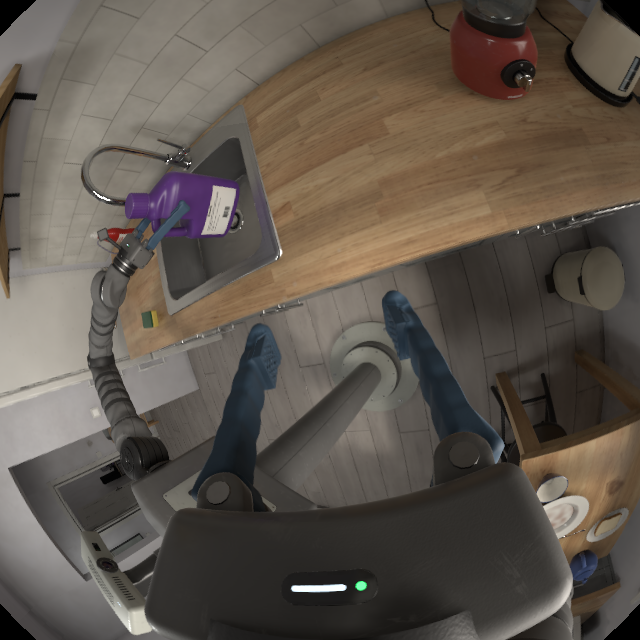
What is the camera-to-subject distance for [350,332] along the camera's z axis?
4.723 feet

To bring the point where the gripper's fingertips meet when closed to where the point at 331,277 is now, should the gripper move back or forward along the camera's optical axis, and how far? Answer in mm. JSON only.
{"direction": "forward", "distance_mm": 322}

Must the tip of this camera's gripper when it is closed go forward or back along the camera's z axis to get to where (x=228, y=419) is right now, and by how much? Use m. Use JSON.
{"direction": "back", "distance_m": 0.073}

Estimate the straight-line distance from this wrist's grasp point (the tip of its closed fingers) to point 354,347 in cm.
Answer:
123.0

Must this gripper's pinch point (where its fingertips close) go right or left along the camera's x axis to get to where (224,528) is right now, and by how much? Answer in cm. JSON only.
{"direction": "left", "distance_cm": 3.0}

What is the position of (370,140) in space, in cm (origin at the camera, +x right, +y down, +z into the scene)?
(9.8, -34.8, 41.0)

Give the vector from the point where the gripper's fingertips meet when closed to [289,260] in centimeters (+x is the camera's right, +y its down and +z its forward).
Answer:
(-7.1, -13.3, 36.1)

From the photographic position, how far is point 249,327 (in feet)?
6.092

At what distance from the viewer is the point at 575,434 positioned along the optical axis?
0.465 m

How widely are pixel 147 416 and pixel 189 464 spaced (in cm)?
386.2

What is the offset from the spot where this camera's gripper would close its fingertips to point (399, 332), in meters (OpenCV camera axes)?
(0.037, 0.001, -0.040)

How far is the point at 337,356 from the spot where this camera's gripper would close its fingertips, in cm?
134.6

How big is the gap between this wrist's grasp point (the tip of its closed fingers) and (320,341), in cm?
142.2

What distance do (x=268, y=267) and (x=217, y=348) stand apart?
173.5 centimetres

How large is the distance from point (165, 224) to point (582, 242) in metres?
1.719

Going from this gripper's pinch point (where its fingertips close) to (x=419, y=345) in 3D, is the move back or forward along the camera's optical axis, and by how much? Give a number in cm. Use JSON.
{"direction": "back", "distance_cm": 6.1}

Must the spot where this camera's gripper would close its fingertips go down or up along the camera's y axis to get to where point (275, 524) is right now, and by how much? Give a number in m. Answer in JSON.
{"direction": "down", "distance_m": 0.041}

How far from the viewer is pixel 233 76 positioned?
431 millimetres

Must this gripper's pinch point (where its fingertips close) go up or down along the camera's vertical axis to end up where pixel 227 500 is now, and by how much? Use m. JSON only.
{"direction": "down", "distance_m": 0.050}

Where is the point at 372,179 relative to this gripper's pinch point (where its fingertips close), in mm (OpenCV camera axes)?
(92, -269, 249)
